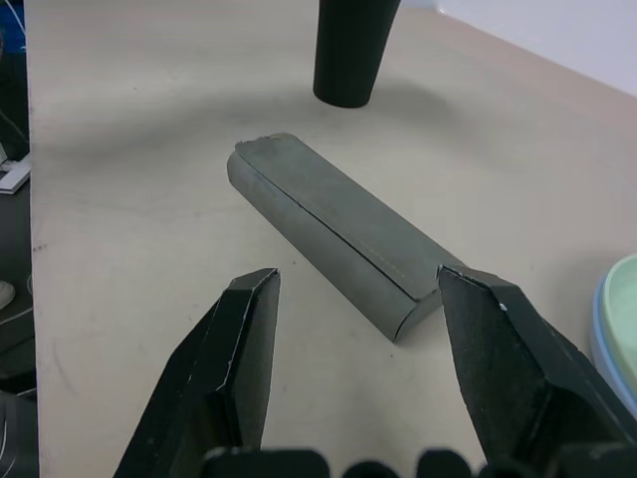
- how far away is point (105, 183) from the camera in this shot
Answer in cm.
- About 24.6 cm.
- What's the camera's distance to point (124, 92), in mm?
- Roughly 343 mm.
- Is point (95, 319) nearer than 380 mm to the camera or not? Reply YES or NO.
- YES
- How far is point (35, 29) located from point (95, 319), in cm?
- It comes to 40.5 cm.
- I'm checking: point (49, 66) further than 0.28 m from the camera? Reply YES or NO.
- YES
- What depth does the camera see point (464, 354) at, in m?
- 0.088 m.
